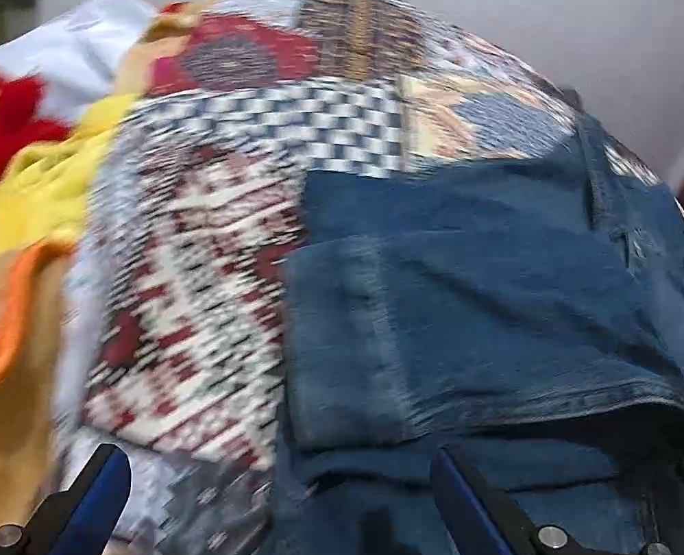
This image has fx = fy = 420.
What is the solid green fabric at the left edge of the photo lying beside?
The solid-coloured fabric at the left edge is yellow and orange rather than green, and it lies beside the patterned cloth.
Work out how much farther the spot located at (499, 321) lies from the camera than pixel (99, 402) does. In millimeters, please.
My estimate is 43 mm.
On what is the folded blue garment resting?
On the patchwork cloth
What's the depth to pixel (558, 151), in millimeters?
Its depth is about 294 mm.
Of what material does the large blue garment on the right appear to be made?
Denim
